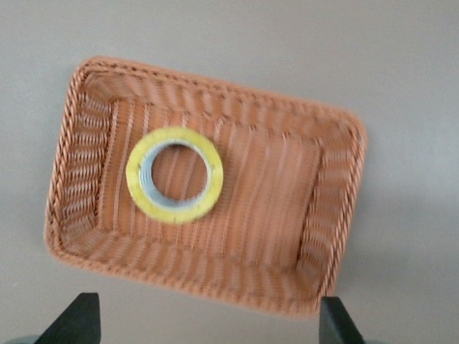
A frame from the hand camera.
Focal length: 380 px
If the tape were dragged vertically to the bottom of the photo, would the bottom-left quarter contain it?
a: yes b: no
a
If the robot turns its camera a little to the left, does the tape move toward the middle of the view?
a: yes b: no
a
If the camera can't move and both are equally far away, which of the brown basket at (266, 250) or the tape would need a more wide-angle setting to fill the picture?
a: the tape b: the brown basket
b
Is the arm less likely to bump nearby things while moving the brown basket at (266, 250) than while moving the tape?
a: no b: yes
a
